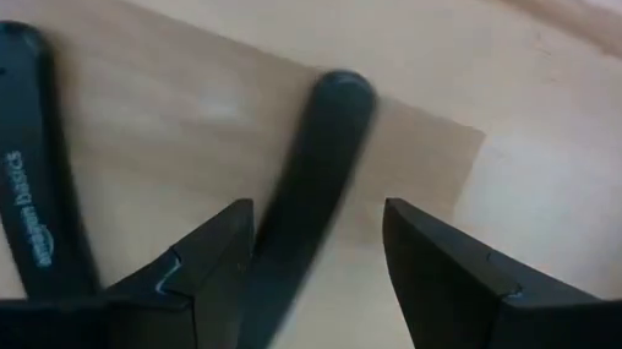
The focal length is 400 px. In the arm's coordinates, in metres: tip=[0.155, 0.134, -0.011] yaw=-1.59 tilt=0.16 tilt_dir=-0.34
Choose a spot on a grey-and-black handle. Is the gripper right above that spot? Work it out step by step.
Grey-and-black handle: at (9, 52)
Spot straight below the gripper: (329, 206)
Offset right in the picture: about -0.082 m
Offset up in the picture: about 0.043 m
Picture right, in the arm's axes = (cos(yaw), sin(yaw)) = (cos(-1.59), sin(-1.59)) = (-0.019, -1.000)
Picture up, in the arm's axes = (-sin(yaw), cos(yaw)) = (1.000, -0.019)
Move = offset right * picture right + offset up * picture up = -0.082 * (-0.019, -1.000) + 0.043 * (1.000, -0.019) = (0.045, 0.081) m
New position = tip + move = (0.155, 0.134) + (0.045, 0.081) = (0.200, 0.215) m
Distance to move = sqrt(0.045^2 + 0.081^2) = 0.093 m
Lined up (within 0.02 m)? 0.093 >= 0.02, so no
